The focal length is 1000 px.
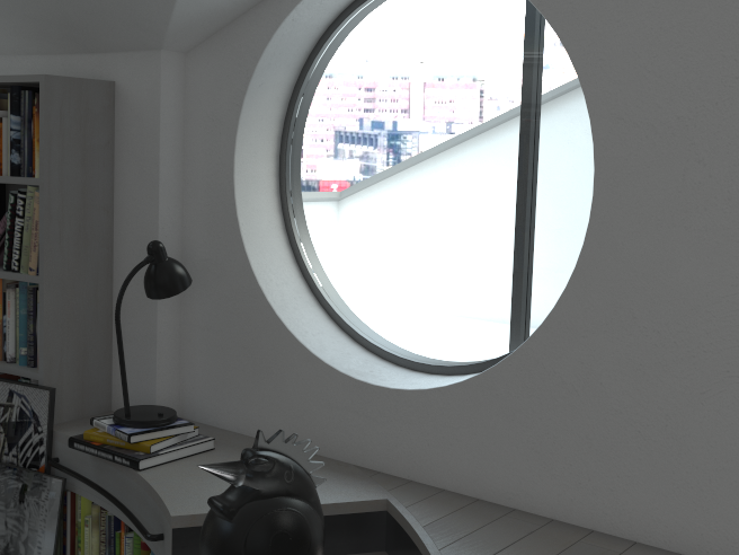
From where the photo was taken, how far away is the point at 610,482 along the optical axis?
3.00 meters

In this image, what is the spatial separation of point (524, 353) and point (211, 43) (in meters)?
1.73

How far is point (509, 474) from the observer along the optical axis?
10.5ft

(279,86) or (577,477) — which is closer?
(577,477)

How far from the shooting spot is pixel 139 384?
4038mm

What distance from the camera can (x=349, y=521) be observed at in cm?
320

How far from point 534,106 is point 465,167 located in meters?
3.29

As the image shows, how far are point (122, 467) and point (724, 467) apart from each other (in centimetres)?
197

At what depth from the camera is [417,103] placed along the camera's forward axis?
111 feet

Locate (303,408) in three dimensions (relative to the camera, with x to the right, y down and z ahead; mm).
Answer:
(-244, 483, 3691)

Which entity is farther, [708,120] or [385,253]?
[385,253]

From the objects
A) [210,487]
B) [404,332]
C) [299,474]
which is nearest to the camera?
[299,474]

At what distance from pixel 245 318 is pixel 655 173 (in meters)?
1.69

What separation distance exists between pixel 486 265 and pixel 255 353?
19878mm

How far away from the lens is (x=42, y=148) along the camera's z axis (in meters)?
3.75

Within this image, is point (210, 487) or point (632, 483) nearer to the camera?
point (632, 483)

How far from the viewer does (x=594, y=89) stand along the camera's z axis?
9.60 ft

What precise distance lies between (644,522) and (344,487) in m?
0.96

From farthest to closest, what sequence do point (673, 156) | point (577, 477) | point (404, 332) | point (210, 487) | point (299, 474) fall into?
point (404, 332) → point (210, 487) → point (577, 477) → point (673, 156) → point (299, 474)

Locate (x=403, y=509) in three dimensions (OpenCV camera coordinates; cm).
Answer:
(11, 72, 314)

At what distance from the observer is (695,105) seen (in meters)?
2.76

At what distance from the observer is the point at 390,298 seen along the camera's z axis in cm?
2386

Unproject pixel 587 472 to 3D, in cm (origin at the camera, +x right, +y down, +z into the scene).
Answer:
(65, 58, 304)
